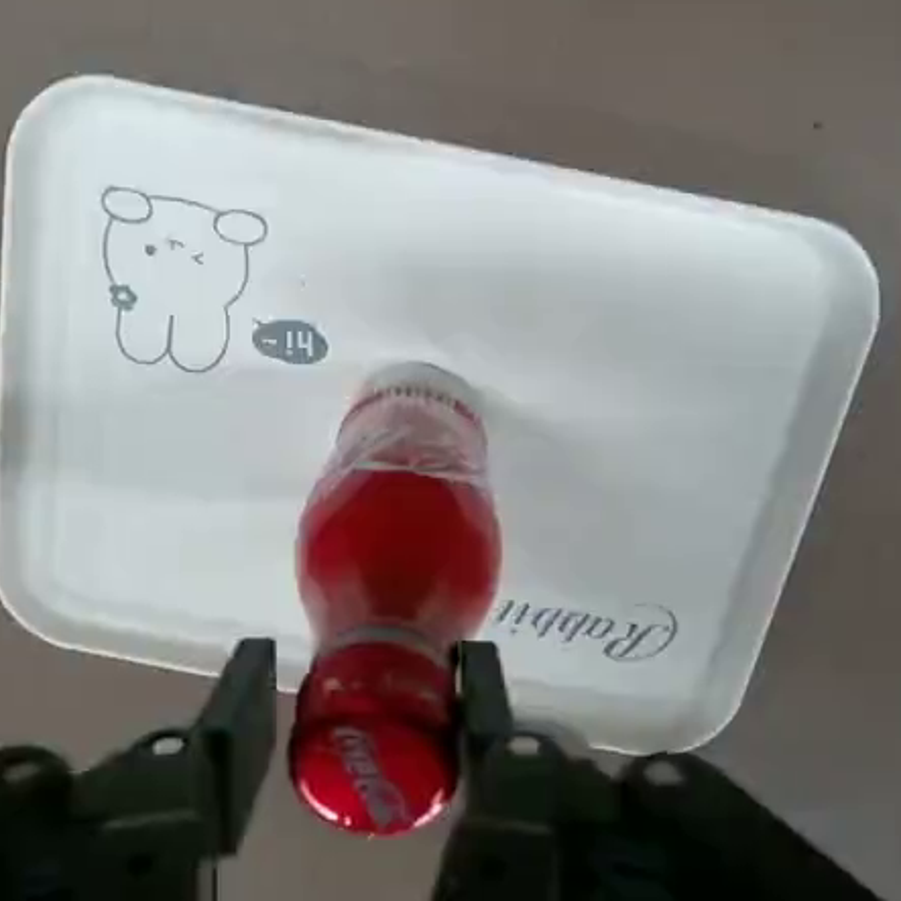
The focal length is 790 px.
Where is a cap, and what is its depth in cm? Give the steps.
Pixel: (371, 759)
Opposite edges: (373, 643), (373, 832)
Apparent size = 832 - 643 = 189 px
Actual size ≈ 2.9 cm
Distance from the camera = focal length × actual size / apparent size = 790 × 2.9 / 189 = 12.1 cm
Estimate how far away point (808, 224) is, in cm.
27.4
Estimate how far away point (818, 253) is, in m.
0.277
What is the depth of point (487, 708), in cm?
12.0
